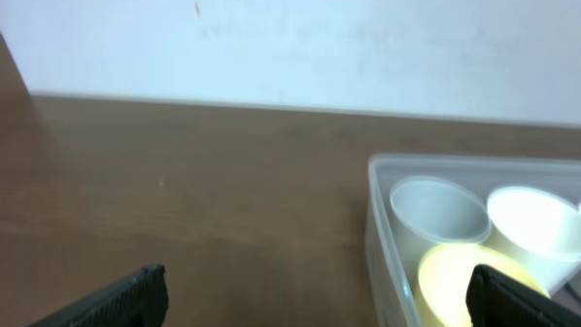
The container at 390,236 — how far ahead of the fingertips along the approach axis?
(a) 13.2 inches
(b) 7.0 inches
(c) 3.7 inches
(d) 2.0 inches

(c) 3.7 inches

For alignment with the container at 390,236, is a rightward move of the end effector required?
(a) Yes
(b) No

(a) Yes

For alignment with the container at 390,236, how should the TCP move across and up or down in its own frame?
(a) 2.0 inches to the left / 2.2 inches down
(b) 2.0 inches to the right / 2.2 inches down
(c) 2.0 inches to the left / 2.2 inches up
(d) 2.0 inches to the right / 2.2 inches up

(b) 2.0 inches to the right / 2.2 inches down

